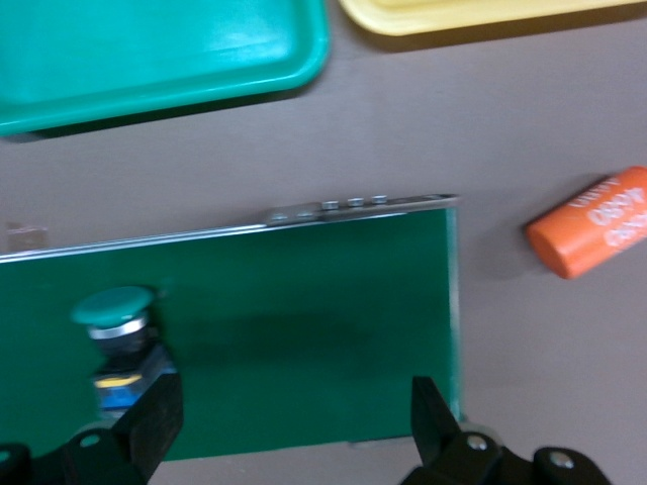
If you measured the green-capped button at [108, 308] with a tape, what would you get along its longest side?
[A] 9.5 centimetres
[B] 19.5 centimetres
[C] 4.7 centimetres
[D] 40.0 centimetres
C
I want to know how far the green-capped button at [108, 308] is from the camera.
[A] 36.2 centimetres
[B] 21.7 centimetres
B
